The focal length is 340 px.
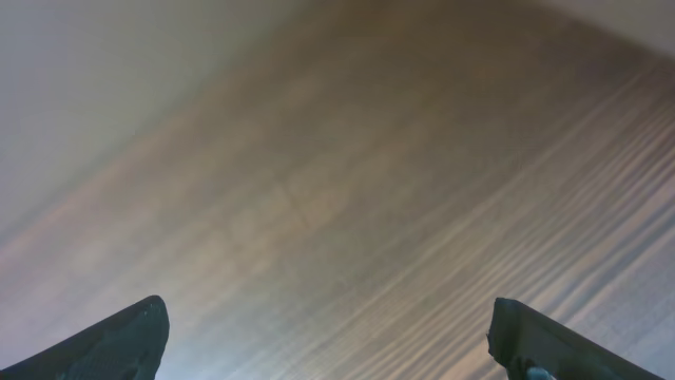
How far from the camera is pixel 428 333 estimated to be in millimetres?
373

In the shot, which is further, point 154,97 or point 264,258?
point 154,97

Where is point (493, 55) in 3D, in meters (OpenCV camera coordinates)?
(0.237, -0.199, 0.506)

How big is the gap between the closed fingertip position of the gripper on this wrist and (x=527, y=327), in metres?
0.05

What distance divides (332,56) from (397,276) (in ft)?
1.30

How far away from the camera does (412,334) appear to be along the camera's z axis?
37.7 centimetres

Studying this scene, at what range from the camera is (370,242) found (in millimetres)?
436

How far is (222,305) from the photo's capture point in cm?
45.7

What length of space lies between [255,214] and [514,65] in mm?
432

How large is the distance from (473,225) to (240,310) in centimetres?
31.3

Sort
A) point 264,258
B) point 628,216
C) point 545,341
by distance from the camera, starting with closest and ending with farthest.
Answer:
point 545,341, point 628,216, point 264,258

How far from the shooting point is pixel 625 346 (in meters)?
0.32

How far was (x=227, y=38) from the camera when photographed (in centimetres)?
62.7

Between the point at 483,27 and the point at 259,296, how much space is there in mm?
522

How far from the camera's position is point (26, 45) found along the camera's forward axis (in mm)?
470

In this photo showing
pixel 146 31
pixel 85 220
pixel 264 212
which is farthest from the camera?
pixel 85 220

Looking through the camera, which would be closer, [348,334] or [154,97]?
[348,334]

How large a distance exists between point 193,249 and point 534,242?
45.4 centimetres

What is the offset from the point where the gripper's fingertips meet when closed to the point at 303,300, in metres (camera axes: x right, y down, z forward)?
(-0.039, 0.105, 0.334)

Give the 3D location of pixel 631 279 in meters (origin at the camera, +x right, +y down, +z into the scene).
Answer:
(0.299, 0.091, 0.341)

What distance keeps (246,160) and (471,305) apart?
1.263 feet

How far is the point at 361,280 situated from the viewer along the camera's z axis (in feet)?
1.37

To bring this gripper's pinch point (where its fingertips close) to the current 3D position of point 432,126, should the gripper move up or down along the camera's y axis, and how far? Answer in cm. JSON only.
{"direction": "up", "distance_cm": 12.4}

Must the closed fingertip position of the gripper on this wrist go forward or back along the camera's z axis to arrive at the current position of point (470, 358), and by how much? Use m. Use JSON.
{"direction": "forward", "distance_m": 0.257}

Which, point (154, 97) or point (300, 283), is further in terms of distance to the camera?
point (154, 97)

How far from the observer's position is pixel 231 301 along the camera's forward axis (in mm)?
456

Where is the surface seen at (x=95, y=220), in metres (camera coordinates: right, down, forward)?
(-0.419, 0.054, 0.595)
